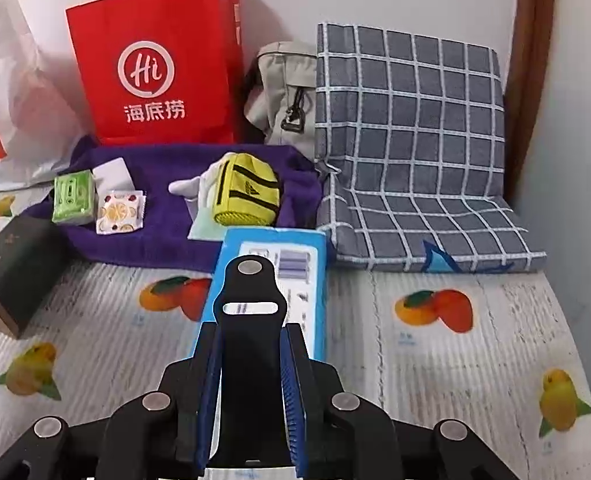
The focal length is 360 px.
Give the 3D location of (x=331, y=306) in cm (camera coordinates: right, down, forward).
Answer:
(3.4, 6.1, 32.7)

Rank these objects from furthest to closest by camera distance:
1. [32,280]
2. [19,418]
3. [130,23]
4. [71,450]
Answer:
1. [130,23]
2. [32,280]
3. [19,418]
4. [71,450]

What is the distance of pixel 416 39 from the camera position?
0.388m

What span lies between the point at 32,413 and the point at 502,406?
1.325ft

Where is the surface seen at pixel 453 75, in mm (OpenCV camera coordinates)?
(215, -214, 403)

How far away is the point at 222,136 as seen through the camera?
49.1 cm

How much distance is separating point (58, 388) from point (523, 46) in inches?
31.20

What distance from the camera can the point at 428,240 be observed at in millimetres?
363

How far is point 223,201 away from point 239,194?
1.9 centimetres

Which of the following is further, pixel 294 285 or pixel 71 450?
pixel 294 285

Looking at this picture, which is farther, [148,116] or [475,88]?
[148,116]

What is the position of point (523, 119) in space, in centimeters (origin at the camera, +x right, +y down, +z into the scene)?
(42.4, -21.6, 52.8)

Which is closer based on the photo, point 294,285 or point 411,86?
point 294,285

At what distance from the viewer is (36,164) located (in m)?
0.445

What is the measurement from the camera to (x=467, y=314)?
0.318 metres

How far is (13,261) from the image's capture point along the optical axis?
0.881ft

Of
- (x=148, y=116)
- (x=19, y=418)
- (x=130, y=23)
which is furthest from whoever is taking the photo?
(x=148, y=116)

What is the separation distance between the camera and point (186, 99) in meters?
0.451

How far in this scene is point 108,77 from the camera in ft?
1.387

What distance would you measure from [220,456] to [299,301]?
16.9 centimetres

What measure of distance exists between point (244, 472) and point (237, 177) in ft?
0.968

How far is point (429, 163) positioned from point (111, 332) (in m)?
0.419

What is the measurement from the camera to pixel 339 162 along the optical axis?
430 millimetres
